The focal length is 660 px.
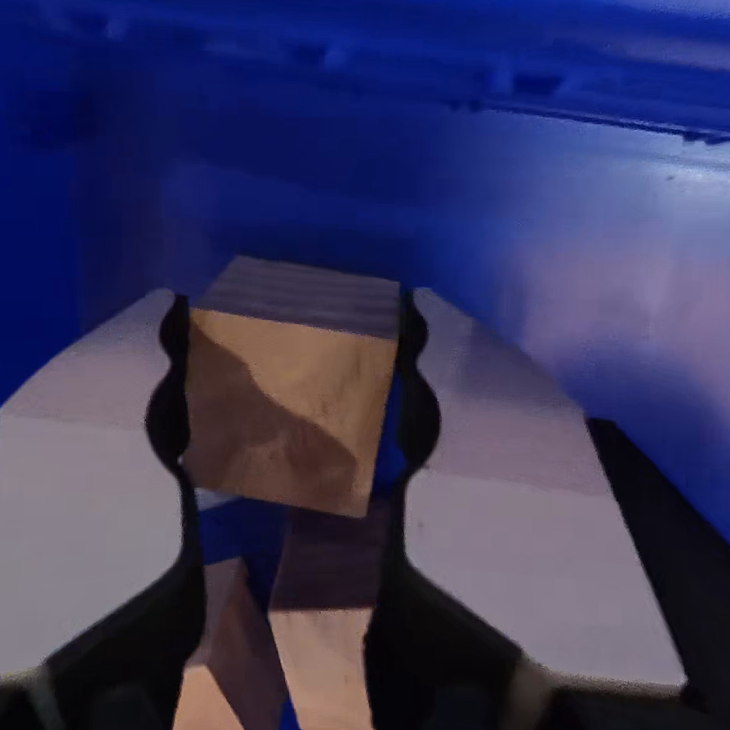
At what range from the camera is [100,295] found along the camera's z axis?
6.28 inches

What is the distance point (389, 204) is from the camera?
14.6 centimetres

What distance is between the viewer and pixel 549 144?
13.9 cm

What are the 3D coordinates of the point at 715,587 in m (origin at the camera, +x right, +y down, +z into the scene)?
(0.036, 0.023, 0.074)

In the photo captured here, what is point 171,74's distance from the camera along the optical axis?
0.14 metres

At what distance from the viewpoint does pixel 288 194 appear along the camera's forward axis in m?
0.15

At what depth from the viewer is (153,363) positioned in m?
0.10

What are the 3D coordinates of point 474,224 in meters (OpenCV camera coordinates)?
(0.023, -0.031, 0.147)

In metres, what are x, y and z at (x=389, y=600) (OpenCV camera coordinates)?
(0.002, 0.026, 0.075)

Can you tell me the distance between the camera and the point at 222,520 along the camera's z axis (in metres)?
0.18

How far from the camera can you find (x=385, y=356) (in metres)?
0.12

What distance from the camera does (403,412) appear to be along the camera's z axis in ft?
0.35
